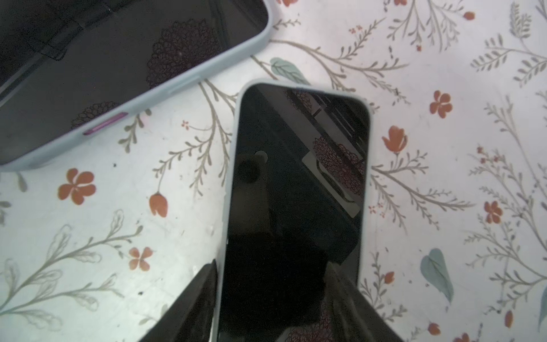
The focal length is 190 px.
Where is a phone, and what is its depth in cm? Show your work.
Location: (295, 183)
Edges: (224, 209), (361, 224)
Span in pixels = √((361 - 224)² + (224 - 209)²) = 138 px
Actual span ≈ 7.9 cm
Depth = focal length × actual span / span in pixels = 190 × 7.9 / 138 = 10.9 cm
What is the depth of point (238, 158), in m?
0.102
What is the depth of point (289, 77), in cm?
11.1
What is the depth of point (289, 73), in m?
0.111
